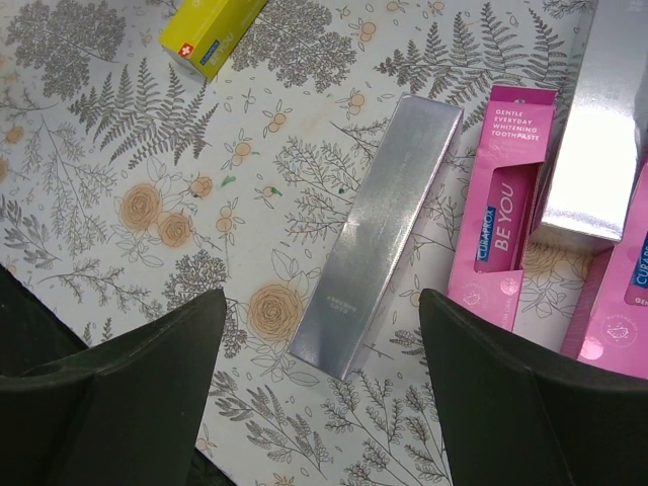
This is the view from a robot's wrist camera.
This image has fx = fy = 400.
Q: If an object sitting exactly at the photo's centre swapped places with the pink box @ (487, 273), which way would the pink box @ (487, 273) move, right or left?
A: left
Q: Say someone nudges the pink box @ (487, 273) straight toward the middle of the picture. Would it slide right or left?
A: left
